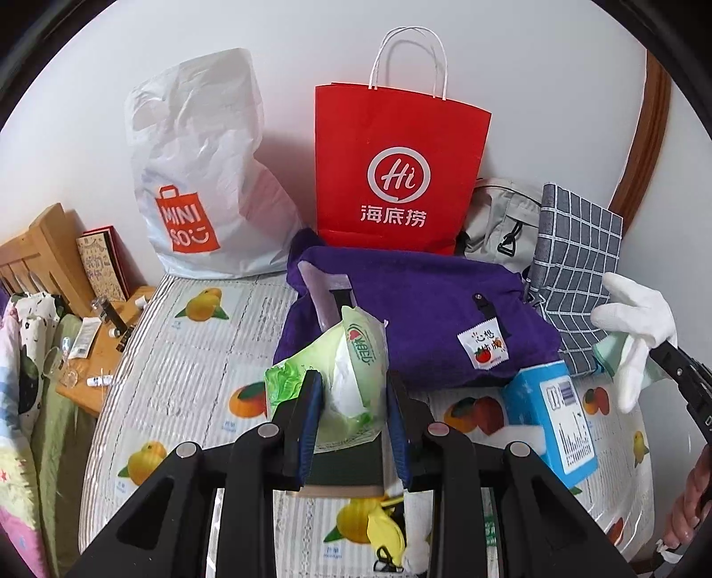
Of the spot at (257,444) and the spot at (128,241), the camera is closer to the spot at (257,444).
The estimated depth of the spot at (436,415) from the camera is 0.29 m.
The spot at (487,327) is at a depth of 0.35 m.
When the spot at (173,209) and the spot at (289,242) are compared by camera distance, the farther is the spot at (289,242).
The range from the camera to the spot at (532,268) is 0.37 m.
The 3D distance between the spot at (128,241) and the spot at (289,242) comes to 0.50 m.
